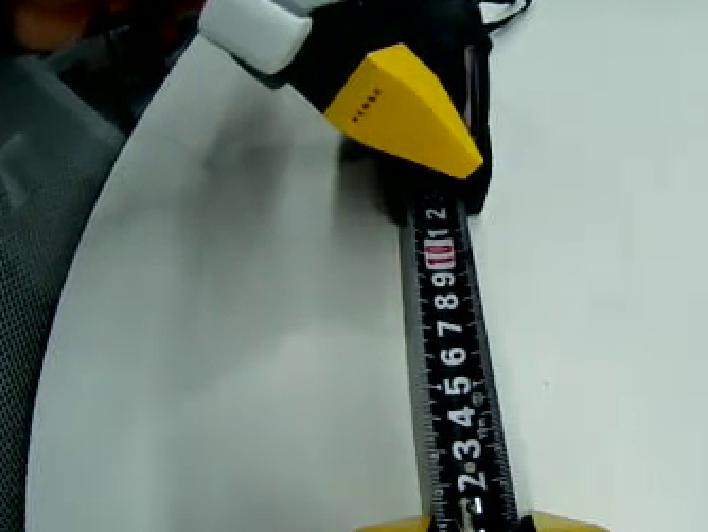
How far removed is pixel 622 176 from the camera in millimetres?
174

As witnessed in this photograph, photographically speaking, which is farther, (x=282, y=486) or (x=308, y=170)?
(x=308, y=170)

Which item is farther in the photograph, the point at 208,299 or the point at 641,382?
the point at 208,299

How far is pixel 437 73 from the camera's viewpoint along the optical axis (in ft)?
0.455

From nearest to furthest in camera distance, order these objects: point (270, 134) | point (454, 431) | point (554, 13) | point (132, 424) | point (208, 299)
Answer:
1. point (454, 431)
2. point (132, 424)
3. point (208, 299)
4. point (270, 134)
5. point (554, 13)

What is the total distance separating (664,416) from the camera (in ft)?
0.372

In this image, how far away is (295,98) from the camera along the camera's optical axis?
0.262 metres

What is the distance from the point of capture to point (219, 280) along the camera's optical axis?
0.191 metres

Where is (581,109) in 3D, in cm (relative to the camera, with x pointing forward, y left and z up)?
(20.5, -11.5, 8.6)

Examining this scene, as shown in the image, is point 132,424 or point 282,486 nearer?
point 282,486

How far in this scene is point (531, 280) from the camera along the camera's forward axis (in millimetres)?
155

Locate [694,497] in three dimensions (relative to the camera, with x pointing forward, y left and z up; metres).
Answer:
(0.096, -0.101, -0.072)

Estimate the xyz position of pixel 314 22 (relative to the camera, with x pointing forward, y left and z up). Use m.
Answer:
(0.118, 0.015, 0.070)

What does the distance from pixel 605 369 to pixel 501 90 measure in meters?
0.165

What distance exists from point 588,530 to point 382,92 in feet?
0.416

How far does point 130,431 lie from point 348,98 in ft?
0.488

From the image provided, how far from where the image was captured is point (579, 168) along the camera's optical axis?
7.13 inches

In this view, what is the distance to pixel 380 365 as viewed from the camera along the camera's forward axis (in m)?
0.150

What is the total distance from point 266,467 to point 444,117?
0.125m

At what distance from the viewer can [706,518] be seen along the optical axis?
3.55 inches

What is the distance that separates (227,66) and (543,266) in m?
0.285

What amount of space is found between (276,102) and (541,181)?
0.549 feet

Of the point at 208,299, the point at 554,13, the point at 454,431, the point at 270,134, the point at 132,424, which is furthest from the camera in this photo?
the point at 554,13
